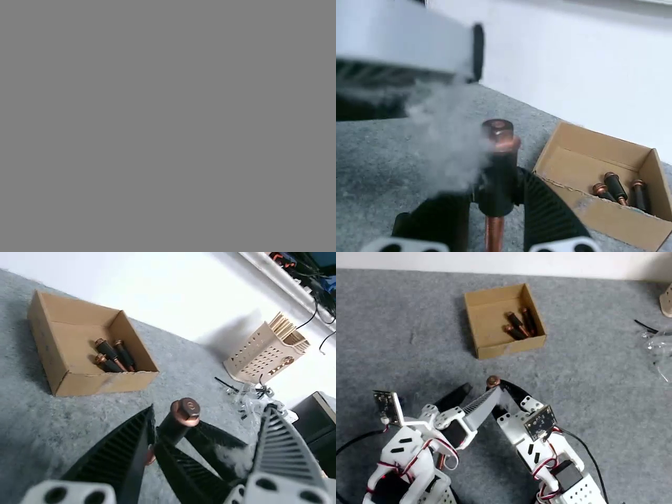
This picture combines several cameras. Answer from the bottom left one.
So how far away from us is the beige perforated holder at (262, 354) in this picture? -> 60.9 centimeters
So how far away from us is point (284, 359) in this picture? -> 64.8 centimeters
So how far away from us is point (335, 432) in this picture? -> 110.8 centimeters
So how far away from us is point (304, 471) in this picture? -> 8.4 centimeters
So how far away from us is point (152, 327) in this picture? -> 57.2 centimeters
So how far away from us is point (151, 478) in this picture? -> 29.7 centimeters
